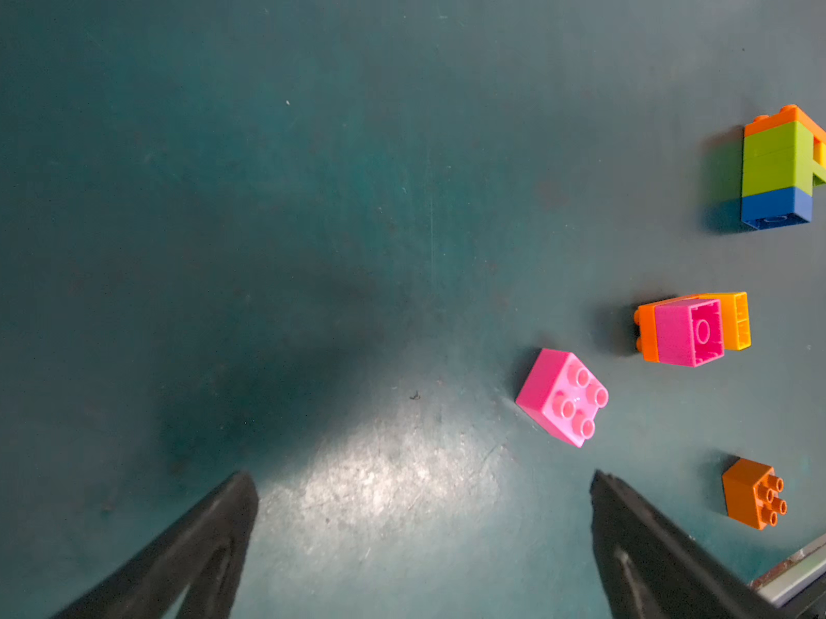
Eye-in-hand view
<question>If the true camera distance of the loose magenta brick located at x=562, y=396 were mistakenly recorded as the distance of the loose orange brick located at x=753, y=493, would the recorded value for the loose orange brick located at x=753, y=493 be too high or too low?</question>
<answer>too low</answer>
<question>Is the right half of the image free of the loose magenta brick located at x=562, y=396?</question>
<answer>no</answer>
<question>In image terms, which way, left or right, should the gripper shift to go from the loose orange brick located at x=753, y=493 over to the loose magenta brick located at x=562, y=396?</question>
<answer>left</answer>
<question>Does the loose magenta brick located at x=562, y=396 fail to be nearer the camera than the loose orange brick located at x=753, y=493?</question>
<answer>no</answer>
